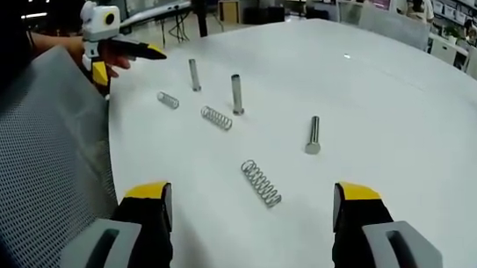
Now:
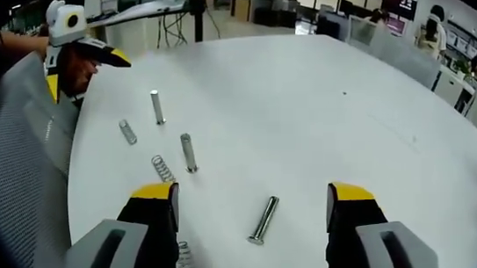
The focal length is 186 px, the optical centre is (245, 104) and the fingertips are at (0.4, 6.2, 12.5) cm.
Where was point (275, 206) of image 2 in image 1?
[317, 124]
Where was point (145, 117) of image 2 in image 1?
[181, 88]
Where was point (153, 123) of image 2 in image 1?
[190, 91]
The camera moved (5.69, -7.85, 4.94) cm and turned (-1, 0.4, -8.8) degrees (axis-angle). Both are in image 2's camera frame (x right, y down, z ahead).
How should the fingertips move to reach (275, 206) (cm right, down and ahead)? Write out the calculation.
Same point in image 1: (317, 124)
Lens distortion: too large to triangulate
Estimated depth ≈ 18.6 cm
Right of the camera ≈ 3.3 cm
Down from the camera ≈ 11.5 cm
Offset = (right, down, depth) - fingertips = (3.3, 11.5, 18.6) - (0.4, 6.2, 12.5) = (2.9, 5.3, 6.1) cm
Between the fingers? no
